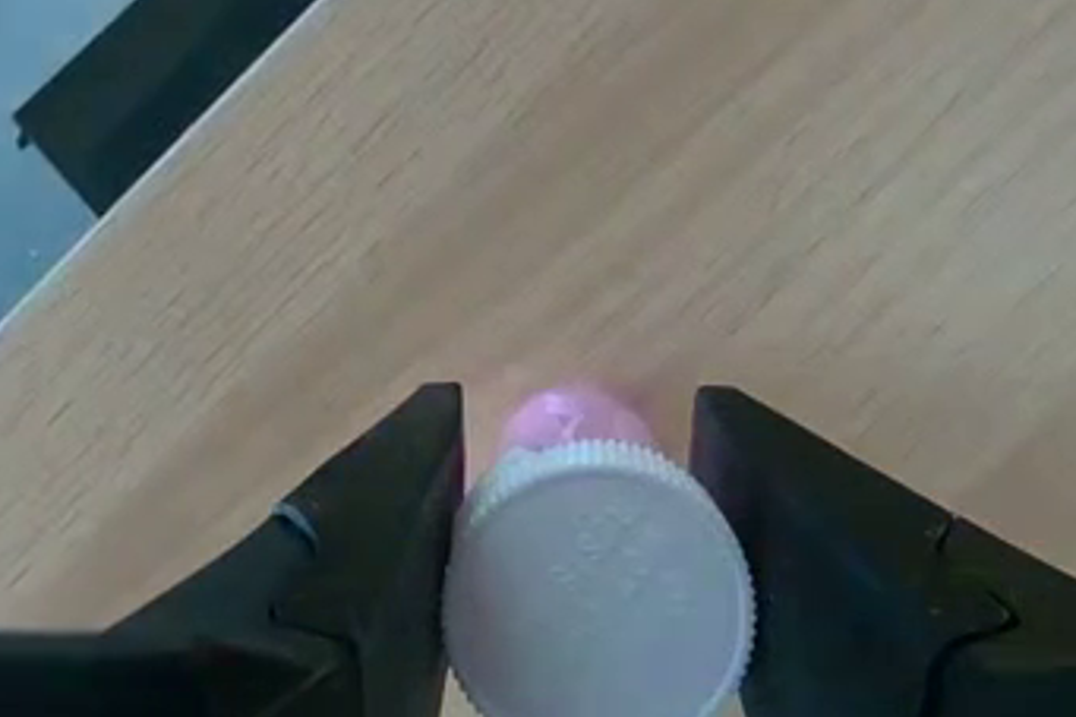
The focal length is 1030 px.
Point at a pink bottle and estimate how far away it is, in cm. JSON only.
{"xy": [588, 582], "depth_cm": 8.4}
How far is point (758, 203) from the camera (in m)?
0.145
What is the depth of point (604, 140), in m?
0.146
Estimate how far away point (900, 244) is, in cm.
14.4
